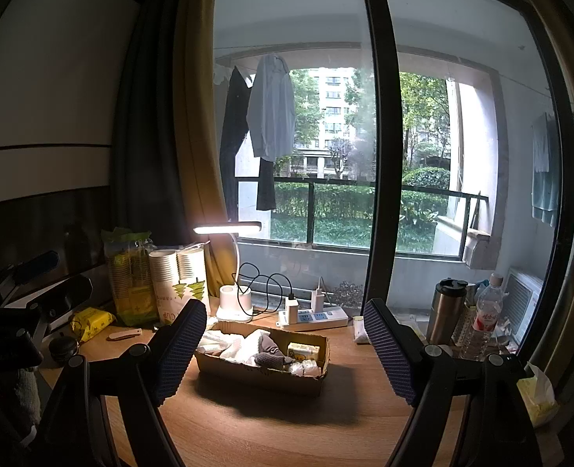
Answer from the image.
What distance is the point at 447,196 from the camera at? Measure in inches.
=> 27.8
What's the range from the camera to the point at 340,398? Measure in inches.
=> 14.9
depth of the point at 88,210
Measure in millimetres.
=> 542
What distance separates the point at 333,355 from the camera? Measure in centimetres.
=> 51.1
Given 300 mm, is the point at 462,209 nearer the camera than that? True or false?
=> false
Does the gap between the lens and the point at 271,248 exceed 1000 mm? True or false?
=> false
